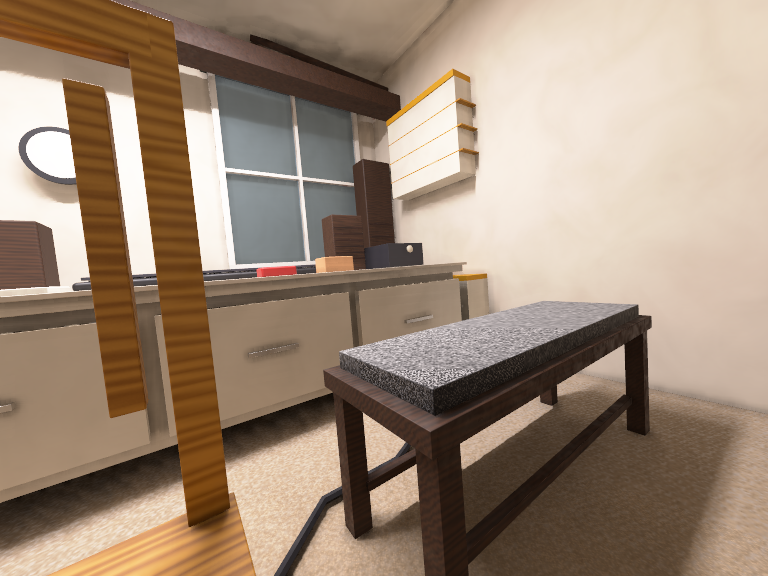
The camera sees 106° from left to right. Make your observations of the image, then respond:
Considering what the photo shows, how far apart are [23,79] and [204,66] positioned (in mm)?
1062

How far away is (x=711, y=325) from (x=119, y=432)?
2515 mm

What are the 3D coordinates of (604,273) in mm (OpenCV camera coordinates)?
(1276, -84, 1690)

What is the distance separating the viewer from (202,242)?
2.422 m

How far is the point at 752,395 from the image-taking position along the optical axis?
4.226ft

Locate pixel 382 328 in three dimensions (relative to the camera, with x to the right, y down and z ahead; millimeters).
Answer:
(-9, 233, 1683)

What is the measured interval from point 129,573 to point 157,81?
513 millimetres

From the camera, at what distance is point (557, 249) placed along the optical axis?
1.885 m

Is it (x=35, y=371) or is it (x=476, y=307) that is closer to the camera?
(x=35, y=371)

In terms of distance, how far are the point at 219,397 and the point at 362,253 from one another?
152.6 cm

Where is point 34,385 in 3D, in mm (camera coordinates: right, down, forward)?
(-1100, 307, 920)

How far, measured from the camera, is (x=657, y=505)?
2.810ft

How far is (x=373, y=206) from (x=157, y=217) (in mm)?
2830

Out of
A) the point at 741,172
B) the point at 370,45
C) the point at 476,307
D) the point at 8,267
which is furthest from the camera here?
the point at 370,45

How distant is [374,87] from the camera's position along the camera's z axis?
2782mm

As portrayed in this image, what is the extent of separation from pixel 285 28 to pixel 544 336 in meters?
3.129

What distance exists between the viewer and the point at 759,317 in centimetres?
125.1

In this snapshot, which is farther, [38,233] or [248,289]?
[38,233]

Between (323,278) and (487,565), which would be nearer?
(487,565)

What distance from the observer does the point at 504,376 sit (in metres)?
0.650

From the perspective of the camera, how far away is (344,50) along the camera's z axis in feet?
9.070

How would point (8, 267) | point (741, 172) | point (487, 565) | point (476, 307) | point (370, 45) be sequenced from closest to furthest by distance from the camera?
1. point (487, 565)
2. point (741, 172)
3. point (8, 267)
4. point (476, 307)
5. point (370, 45)

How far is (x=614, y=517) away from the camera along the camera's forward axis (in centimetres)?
82.9
